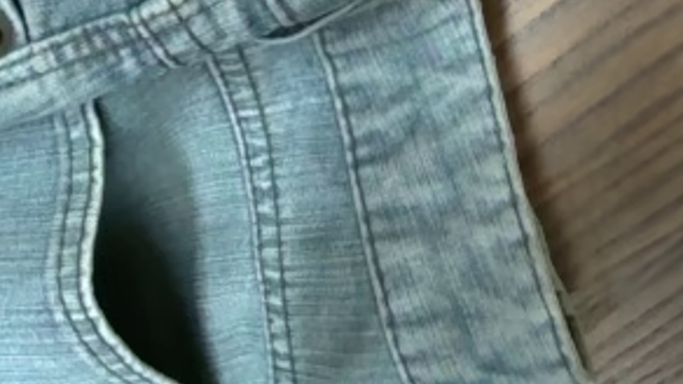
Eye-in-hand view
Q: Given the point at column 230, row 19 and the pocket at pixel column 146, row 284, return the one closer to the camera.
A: For the point at column 230, row 19 versus the pocket at pixel column 146, row 284, closer to the camera is the point at column 230, row 19.
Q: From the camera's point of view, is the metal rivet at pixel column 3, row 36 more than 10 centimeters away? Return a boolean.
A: True
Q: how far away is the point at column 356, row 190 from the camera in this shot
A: The point at column 356, row 190 has a depth from the camera of 20.5 centimeters.
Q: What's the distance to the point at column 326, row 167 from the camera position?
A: In camera coordinates, the point at column 326, row 167 has a depth of 20.5 centimeters.
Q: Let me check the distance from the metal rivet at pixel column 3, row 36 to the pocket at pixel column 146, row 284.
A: The segment joining the metal rivet at pixel column 3, row 36 and the pocket at pixel column 146, row 284 has a length of 8.6 centimeters.
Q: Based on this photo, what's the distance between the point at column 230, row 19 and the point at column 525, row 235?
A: The vector from the point at column 230, row 19 to the point at column 525, row 235 has a length of 9.4 centimeters.
